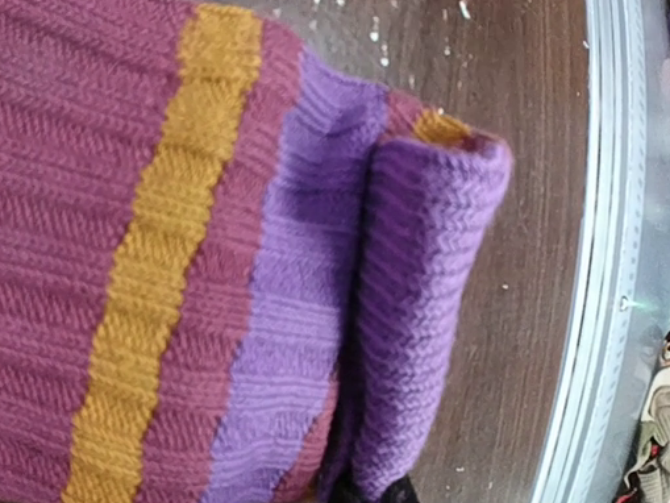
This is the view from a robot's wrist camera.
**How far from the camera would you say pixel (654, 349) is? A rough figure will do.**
409 millimetres

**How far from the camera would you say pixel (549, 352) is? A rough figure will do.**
174 millimetres

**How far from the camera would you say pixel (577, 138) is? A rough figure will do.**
172 millimetres

